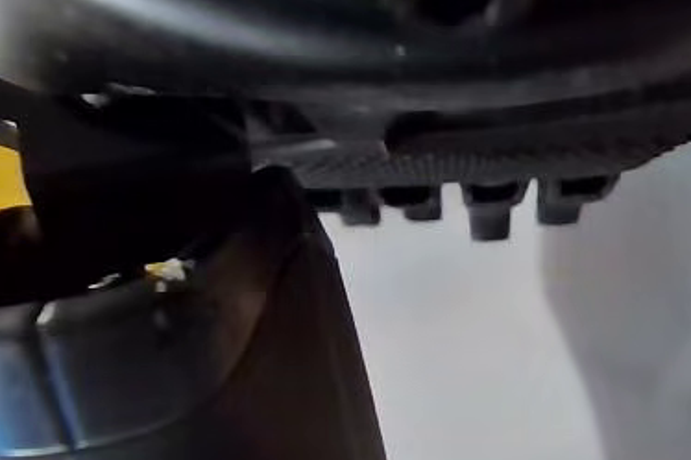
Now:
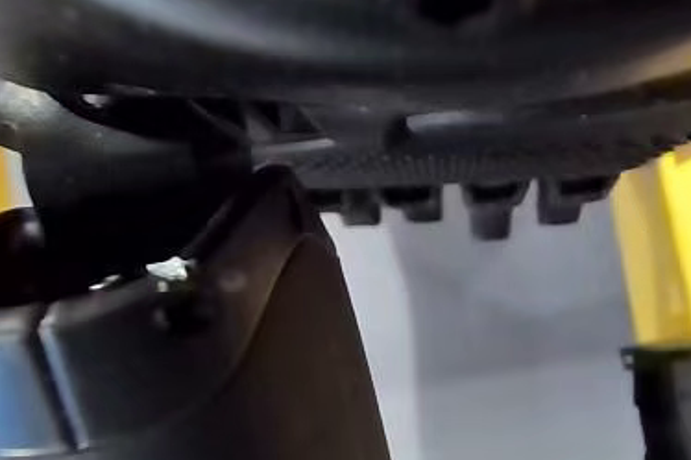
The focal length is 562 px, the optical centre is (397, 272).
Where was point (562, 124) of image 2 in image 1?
on the gripper
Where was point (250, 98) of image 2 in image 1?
on the gripper
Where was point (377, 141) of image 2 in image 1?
on the gripper
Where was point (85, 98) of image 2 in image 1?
on the gripper
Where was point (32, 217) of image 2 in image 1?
on the gripper
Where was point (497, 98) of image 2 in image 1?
on the gripper
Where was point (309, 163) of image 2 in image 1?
on the gripper
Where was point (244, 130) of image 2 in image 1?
on the gripper
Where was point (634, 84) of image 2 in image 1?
on the gripper
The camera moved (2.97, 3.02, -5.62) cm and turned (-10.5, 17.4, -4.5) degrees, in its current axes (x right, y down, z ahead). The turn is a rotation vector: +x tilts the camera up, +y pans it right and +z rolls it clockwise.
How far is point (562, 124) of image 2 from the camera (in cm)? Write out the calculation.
Match in image 1: it moves with the camera, so can't triangulate
Depth ~ 7.3 cm
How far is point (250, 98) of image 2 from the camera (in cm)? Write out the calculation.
Match in image 1: it moves with the camera, so can't triangulate
Depth ~ 6.2 cm
